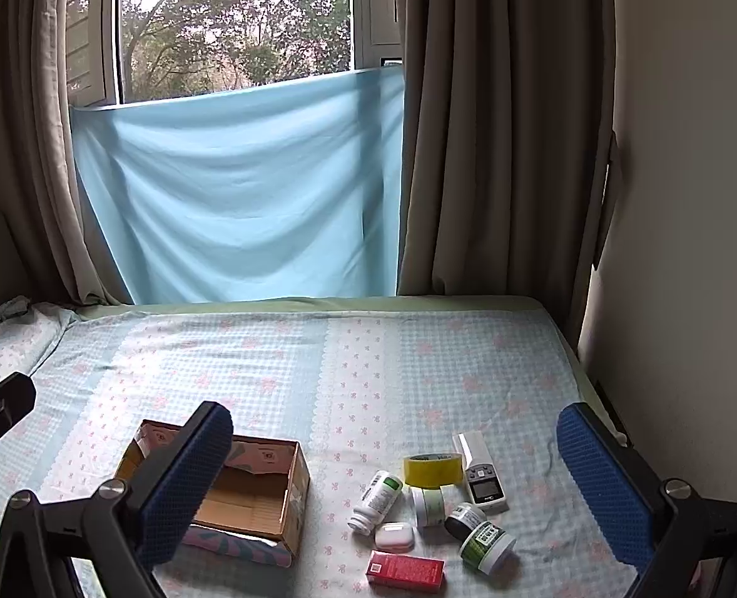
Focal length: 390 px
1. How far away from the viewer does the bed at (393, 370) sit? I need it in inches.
32.9 inches
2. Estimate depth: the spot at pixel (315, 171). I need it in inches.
44.5 inches
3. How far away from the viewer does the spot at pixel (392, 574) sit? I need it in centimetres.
43.1 centimetres
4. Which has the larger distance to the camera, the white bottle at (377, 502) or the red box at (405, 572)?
the white bottle
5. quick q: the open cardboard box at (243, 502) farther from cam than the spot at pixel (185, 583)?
yes
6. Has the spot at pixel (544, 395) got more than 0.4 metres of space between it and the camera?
yes
